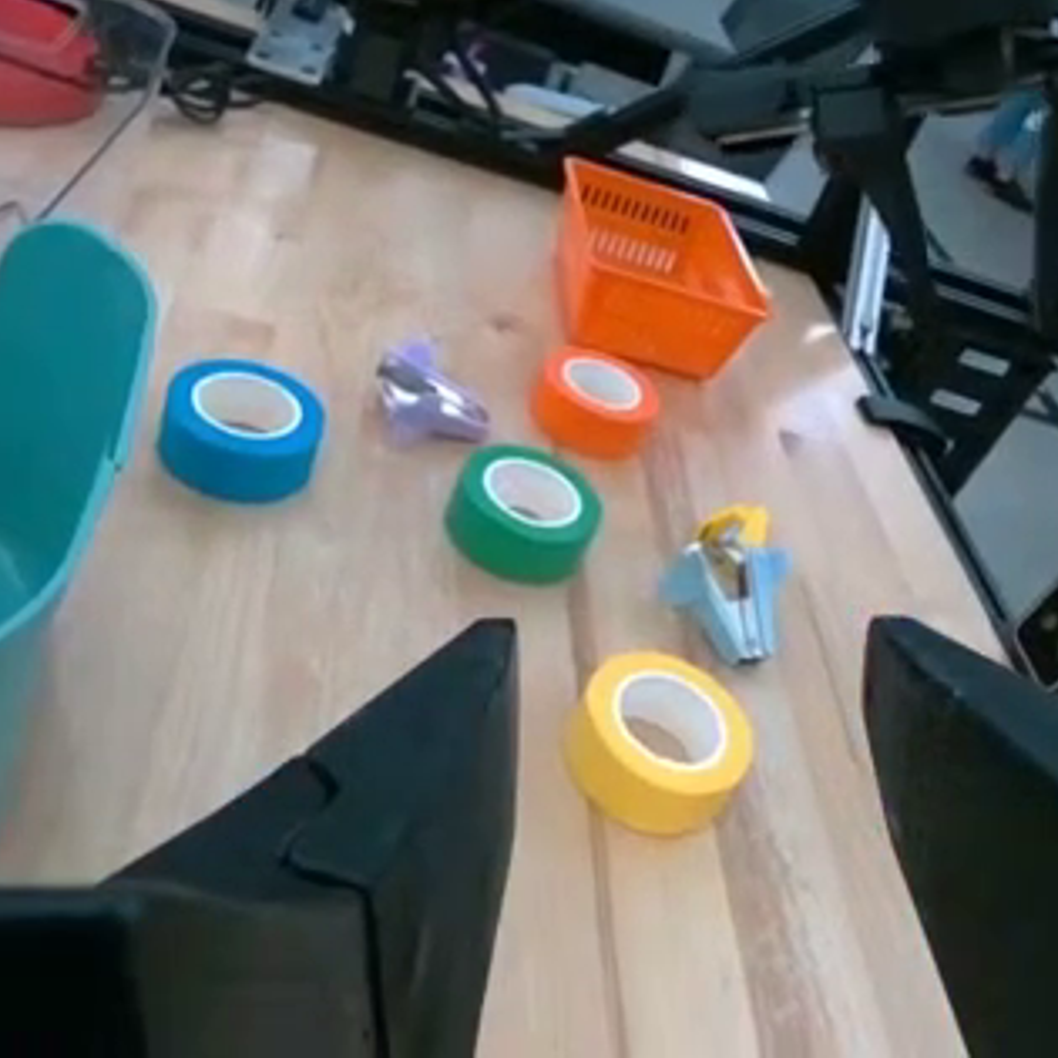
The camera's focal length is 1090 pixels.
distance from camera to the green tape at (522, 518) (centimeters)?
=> 43.3cm
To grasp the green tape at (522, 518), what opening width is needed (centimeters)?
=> 5.8cm
